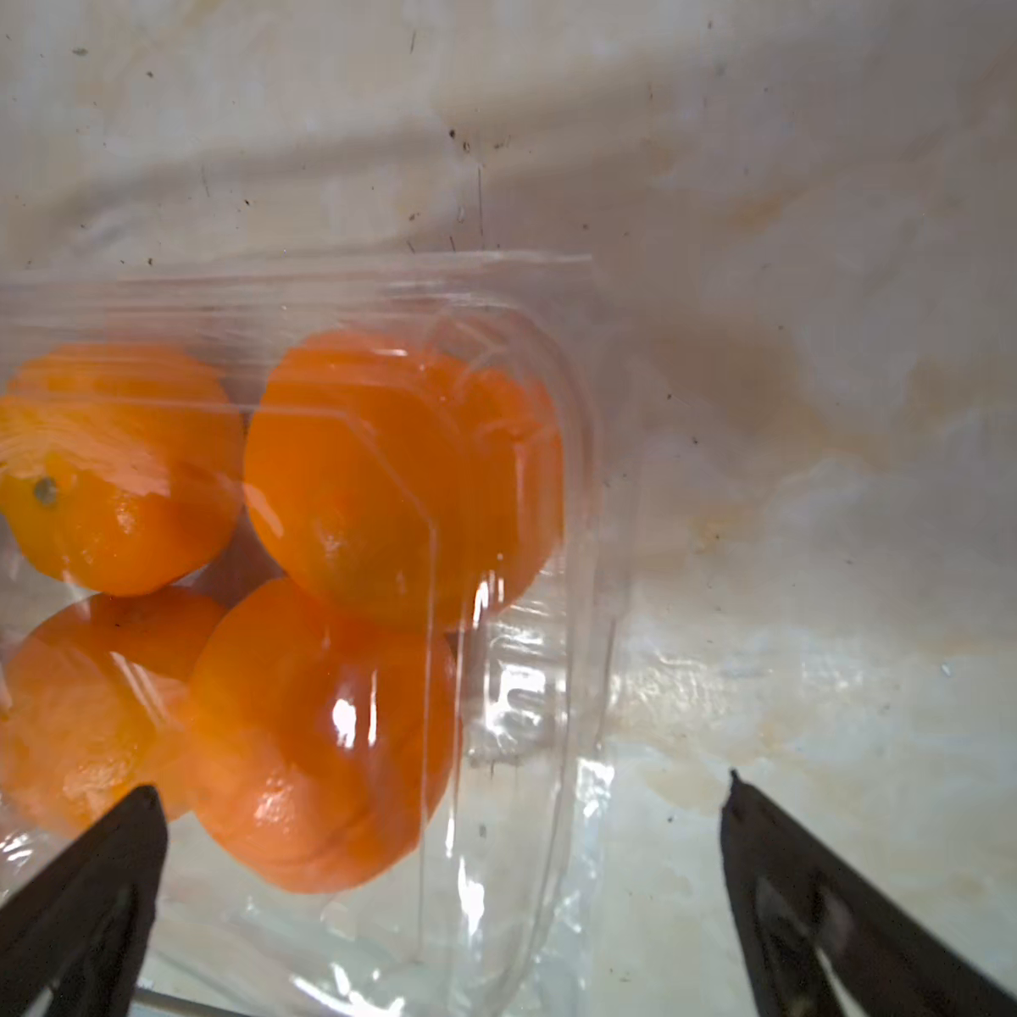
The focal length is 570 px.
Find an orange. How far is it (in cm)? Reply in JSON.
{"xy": [324, 697], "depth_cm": 13.9}
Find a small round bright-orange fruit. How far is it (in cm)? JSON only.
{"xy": [115, 690], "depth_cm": 17.3}
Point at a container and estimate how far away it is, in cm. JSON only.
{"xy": [183, 548], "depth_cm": 17.6}
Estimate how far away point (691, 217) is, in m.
0.148
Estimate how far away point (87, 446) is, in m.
0.163
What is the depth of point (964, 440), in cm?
13.6
